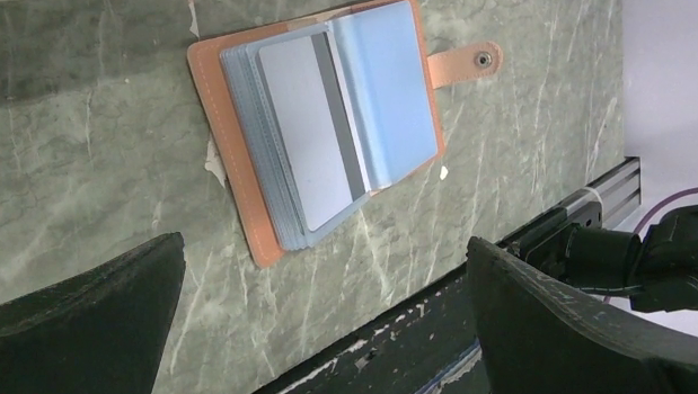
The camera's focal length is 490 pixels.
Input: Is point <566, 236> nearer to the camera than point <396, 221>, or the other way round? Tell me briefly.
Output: Point <396, 221>.
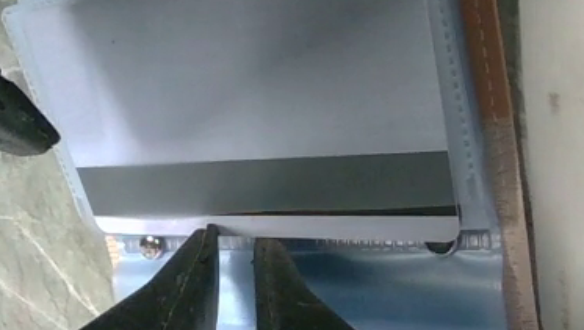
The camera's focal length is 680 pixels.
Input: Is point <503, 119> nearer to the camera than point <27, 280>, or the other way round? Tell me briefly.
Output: Point <503, 119>.
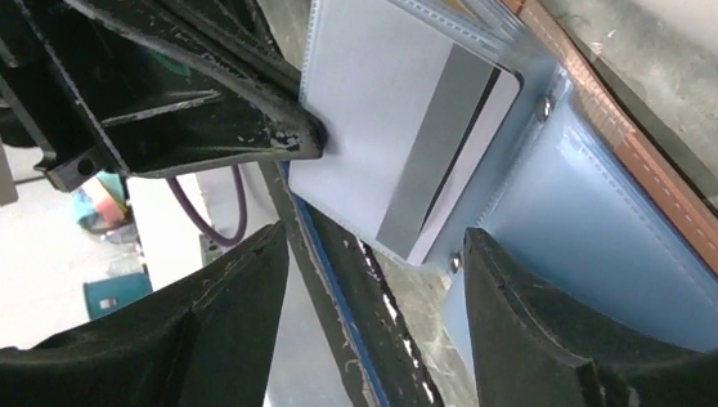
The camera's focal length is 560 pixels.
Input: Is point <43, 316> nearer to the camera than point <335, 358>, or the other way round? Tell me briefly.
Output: Point <335, 358>.
